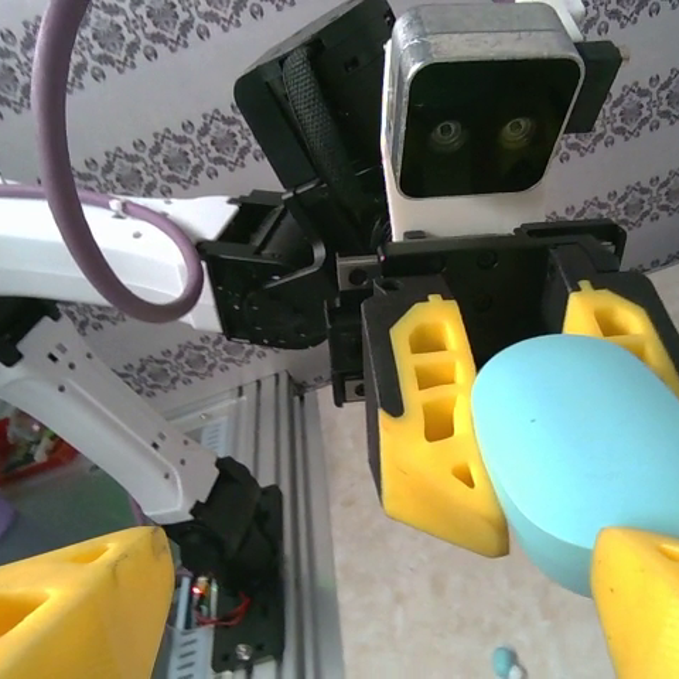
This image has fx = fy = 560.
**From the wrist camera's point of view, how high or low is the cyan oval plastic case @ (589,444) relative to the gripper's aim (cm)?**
up: 1.0 cm

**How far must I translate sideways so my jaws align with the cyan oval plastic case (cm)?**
right: 3.9 cm

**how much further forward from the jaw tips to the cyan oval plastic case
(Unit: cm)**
1.8 cm

